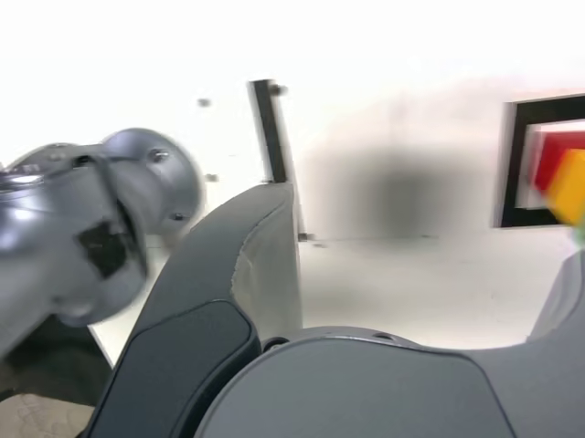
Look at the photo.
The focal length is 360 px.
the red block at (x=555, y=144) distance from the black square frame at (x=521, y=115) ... 1.3 in.
